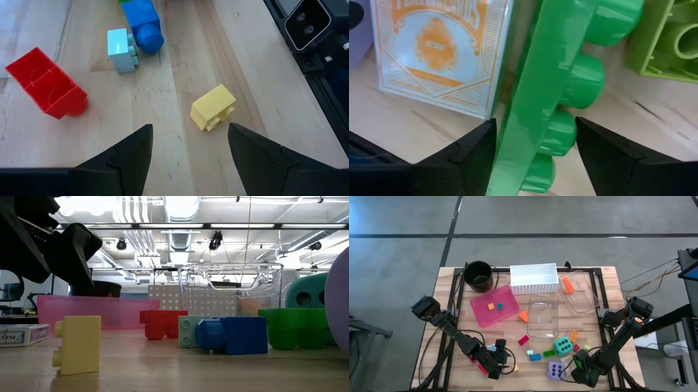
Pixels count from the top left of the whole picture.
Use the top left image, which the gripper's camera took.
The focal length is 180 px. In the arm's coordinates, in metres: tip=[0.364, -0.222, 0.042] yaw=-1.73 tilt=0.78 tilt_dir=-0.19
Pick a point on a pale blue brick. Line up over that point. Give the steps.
Pale blue brick: at (121, 49)
Where the gripper would land: (186, 146)
Gap right in the picture: about -0.060 m
Gap up in the picture: about 0.085 m
Picture right, in the arm's axes = (cos(yaw), sin(yaw)) = (cos(-1.73), sin(-1.73)) = (-0.159, -0.987)
Picture up, in the arm's axes = (-sin(yaw), cos(yaw)) = (0.987, -0.159)
Move = gap right * picture right + gap up * picture up = -0.060 * (-0.159, -0.987) + 0.085 * (0.987, -0.159) = (0.093, 0.046) m
Goal = tip + move = (0.364, -0.222) + (0.093, 0.046) = (0.457, -0.176) m
Length of the move = sqrt(0.093^2 + 0.046^2) = 0.104 m
Lined up already (within 0.02 m)? 0.104 >= 0.02, so no
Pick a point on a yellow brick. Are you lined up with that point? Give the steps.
Yellow brick: at (212, 106)
Where the gripper would land: (186, 146)
Gap right in the picture: about 0.020 m
Gap up in the picture: about 0.026 m
Picture right, in the arm's axes = (cos(yaw), sin(yaw)) = (cos(-1.73), sin(-1.73)) = (-0.159, -0.987)
Picture up, in the arm's axes = (-sin(yaw), cos(yaw)) = (0.987, -0.159)
Move = gap right * picture right + gap up * picture up = 0.020 * (-0.159, -0.987) + 0.026 * (0.987, -0.159) = (0.022, -0.024) m
Goal = tip + move = (0.364, -0.222) + (0.022, -0.024) = (0.386, -0.246) m
Length of the move = sqrt(0.022^2 + (-0.024)^2) = 0.033 m
Lined up (within 0.02 m)? 0.033 >= 0.02, so no
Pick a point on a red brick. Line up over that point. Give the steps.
Red brick: at (46, 81)
Where the gripper would land: (186, 146)
Gap right in the picture: about -0.119 m
Gap up in the picture: about 0.049 m
Picture right, in the arm's axes = (cos(yaw), sin(yaw)) = (cos(-1.73), sin(-1.73)) = (-0.159, -0.987)
Picture up, in the arm's axes = (-sin(yaw), cos(yaw)) = (0.987, -0.159)
Move = gap right * picture right + gap up * picture up = -0.119 * (-0.159, -0.987) + 0.049 * (0.987, -0.159) = (0.067, 0.110) m
Goal = tip + move = (0.364, -0.222) + (0.067, 0.110) = (0.431, -0.112) m
Length of the move = sqrt(0.067^2 + 0.110^2) = 0.129 m
Lined up already (within 0.02 m)? 0.129 >= 0.02, so no
